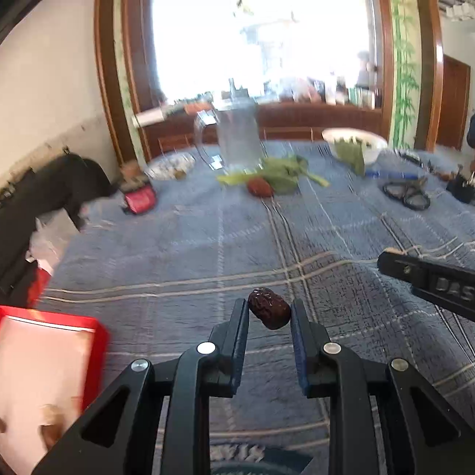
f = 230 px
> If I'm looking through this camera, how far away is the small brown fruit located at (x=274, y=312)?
114 mm
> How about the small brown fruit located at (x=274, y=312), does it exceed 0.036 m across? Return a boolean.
False
